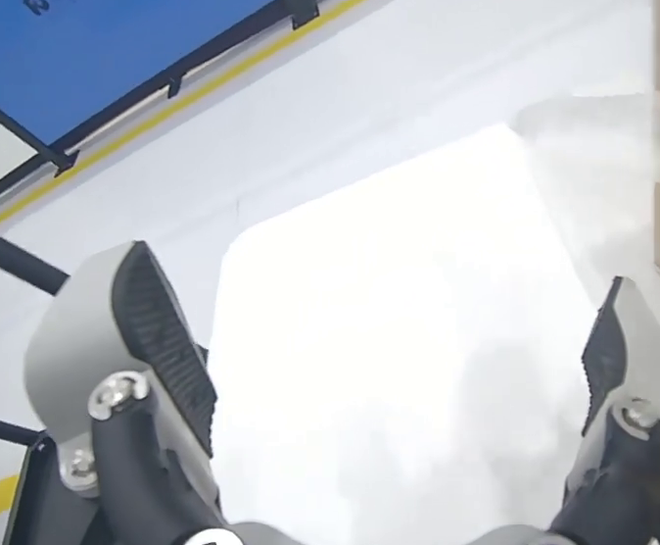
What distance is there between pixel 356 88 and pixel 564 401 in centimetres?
147.9

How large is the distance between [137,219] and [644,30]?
1721 mm

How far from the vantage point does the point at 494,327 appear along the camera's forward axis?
24.5 cm

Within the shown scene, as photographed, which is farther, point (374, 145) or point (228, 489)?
point (374, 145)

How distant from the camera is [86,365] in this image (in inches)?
3.13

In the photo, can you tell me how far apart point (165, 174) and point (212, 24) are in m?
0.68

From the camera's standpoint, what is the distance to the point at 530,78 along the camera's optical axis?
1.15 m

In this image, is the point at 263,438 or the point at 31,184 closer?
the point at 263,438

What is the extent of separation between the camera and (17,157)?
2358mm

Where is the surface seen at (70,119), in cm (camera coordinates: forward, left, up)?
(223.3, 120.5, 71.2)

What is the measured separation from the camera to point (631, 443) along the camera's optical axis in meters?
0.08

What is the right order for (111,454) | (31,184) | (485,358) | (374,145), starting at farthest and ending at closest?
(31,184) > (374,145) > (485,358) > (111,454)

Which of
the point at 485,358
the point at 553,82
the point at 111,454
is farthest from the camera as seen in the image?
the point at 553,82

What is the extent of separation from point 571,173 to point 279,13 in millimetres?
2031

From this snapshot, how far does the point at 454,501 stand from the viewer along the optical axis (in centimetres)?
21.5

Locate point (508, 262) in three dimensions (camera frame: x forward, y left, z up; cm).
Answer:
(25.8, -10.2, 0.6)

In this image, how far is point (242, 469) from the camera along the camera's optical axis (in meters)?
0.29

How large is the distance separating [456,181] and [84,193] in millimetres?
2228

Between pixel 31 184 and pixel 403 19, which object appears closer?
pixel 403 19

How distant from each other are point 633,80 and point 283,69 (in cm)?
128.3

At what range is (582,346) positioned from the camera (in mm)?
216

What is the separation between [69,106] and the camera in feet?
7.16

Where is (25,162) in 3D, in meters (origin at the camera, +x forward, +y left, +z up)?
(2.378, 1.489, 0.541)
